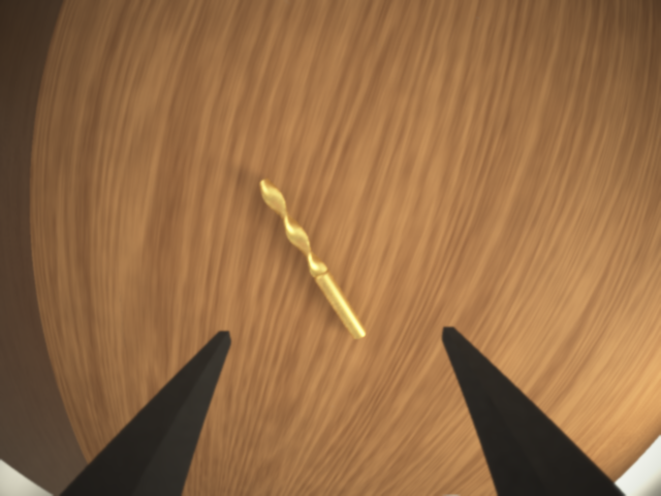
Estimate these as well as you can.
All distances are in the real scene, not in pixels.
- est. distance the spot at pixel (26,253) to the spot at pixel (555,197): 181.1 centimetres
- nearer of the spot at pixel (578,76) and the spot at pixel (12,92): The spot at pixel (578,76)
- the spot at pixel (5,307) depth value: 115.9 centimetres
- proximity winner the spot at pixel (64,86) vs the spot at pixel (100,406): The spot at pixel (64,86)
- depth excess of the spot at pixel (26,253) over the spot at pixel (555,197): 88.0 centimetres
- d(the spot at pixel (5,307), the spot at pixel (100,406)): 187.4 centimetres
